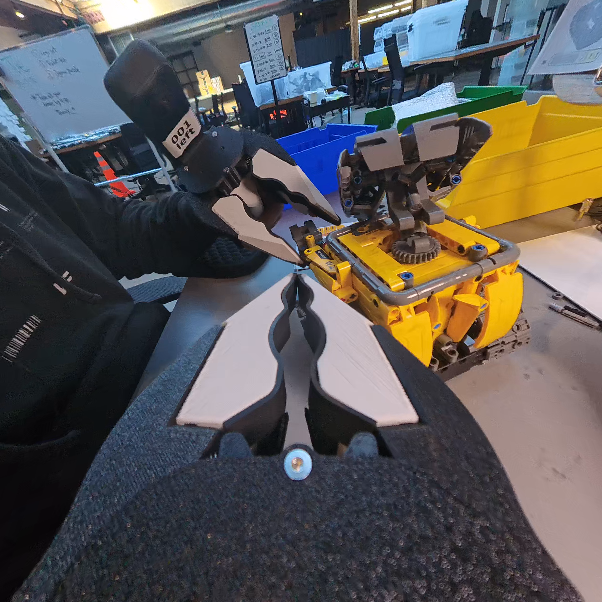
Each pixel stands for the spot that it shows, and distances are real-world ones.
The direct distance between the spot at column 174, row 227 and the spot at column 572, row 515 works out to 453 millimetres.
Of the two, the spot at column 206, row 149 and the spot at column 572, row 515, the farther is the spot at column 206, row 149.
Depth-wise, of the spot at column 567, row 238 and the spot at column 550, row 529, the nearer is the spot at column 550, row 529.
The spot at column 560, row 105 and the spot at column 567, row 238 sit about 290 millimetres from each other.
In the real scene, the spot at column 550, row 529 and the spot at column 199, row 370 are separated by 206 millimetres, point to point.
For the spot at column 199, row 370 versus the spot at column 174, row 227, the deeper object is the spot at column 174, row 227.
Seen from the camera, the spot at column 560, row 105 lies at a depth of 415 millimetres.
